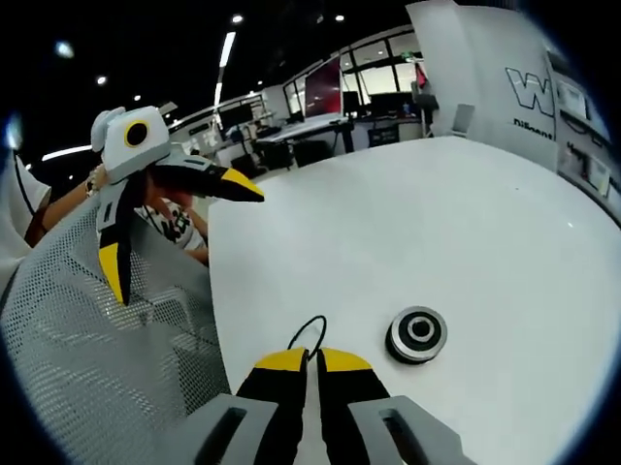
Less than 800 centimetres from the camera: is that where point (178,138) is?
yes

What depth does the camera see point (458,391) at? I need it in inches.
3.4 inches

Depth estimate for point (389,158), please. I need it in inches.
19.8 inches

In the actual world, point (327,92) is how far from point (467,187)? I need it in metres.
0.549 metres

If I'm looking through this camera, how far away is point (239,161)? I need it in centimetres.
319.2 centimetres

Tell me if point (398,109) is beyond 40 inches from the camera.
yes

